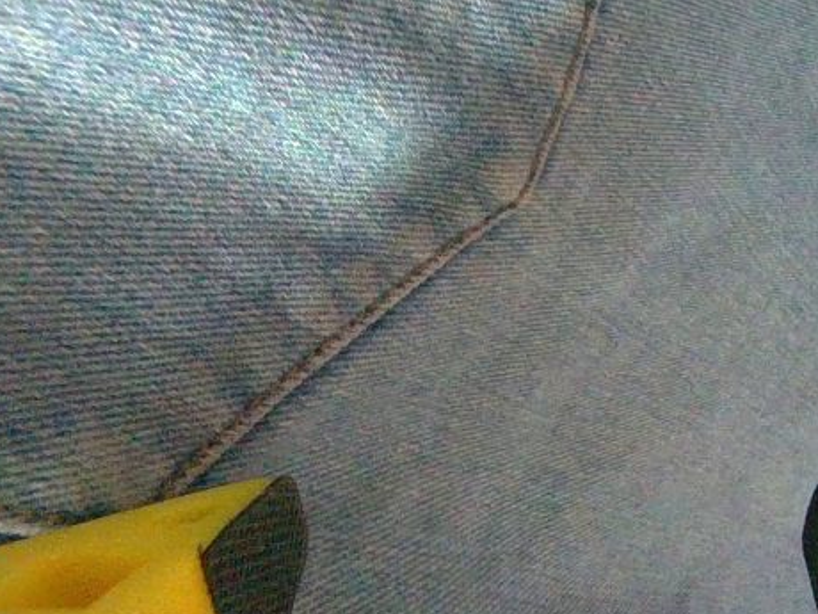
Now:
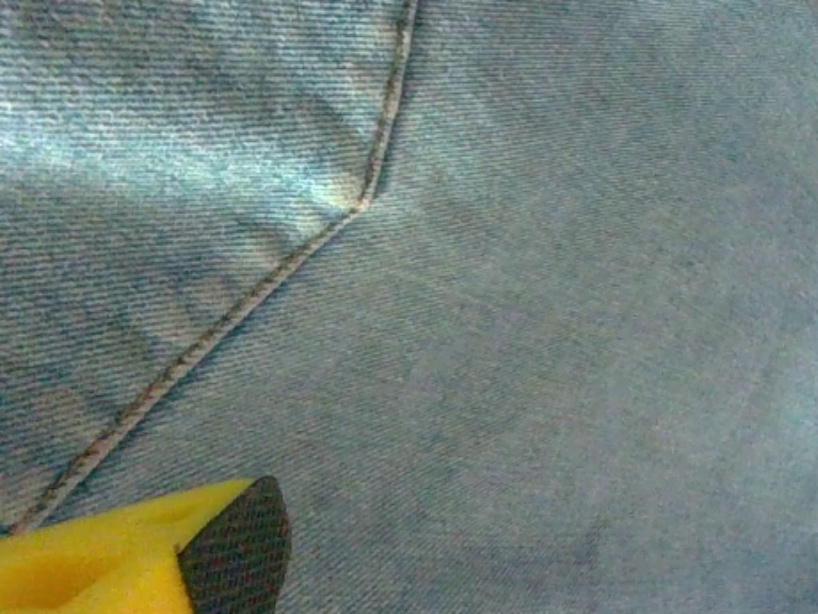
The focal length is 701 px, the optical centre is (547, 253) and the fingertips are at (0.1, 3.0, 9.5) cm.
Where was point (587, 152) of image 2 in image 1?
[730, 177]
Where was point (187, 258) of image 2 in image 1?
[340, 238]
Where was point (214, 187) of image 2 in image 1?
[382, 160]
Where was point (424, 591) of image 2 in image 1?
out of view
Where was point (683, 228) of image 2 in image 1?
[800, 272]
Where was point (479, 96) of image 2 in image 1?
[643, 98]
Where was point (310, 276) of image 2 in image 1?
[456, 273]
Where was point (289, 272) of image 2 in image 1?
[438, 266]
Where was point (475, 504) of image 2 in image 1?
[577, 548]
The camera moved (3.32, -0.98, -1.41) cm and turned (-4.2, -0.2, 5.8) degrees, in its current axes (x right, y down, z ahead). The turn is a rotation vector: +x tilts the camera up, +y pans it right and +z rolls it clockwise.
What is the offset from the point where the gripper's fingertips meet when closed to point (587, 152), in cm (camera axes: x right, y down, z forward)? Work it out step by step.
Match in image 1: (730, 177)
Lens distortion: small
Without the rotation = (730, 177) rotated by (4.2, 0.2, -5.8) degrees = (723, 106)
Parallax in x = 723 − 587 = 136 px
Pixels from centre = 723 − 547 = 176 px
Depth = (focal length × move right − pixels from centre × move ahead) / parallax = (701 × 3.32 − 176 × (-1.41)) / 136 = (2327.32 − (-248.16)) / 136 = 2575.48 / 136 = 18.9 cm
Right of the camera = (x − centre x) × depth / focal length = (587 − 547) × 18.9 / 701 = 1.1 cm
Down from the camera = (y − centre y) × depth / focal length = (152 − 253) × 18.9 / 701 = -2.7 cm
From the fingertips = (right, down, depth) − fingertips = (1.1, -2.7, 18.9) − (0.1, 3.0, 9.5) = (1.0, -5.7, 9.4) cm
Between the fingers? no
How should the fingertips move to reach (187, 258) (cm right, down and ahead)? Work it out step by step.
Match in image 1: (340, 238)
Lens distortion: small
Without the rotation = (340, 238) rotated by (4.2, 0.2, -5.8) degrees = (339, 208)
Parallax in x = 339 − 187 = 152 px
Pixels from centre = 339 − 547 = -208 px
Depth = (focal length × move right − pixels from centre × move ahead) / parallax = (701 × 3.32 − (-208) × (-1.41)) / 152 = (2327.32 − 293.28) / 152 = 2034.04 / 152 = 13.4 cm
Right of the camera = (x − centre x) × depth / focal length = (187 − 547) × 13.4 / 701 = -6.9 cm
Down from the camera = (y − centre y) × depth / focal length = (258 − 253) × 13.4 / 701 = 0.1 cm
From the fingertips = (right, down, depth) − fingertips = (-6.9, 0.1, 13.4) − (0.1, 3.0, 9.5) = (-7.0, -2.9, 3.9) cm
Between the fingers? no
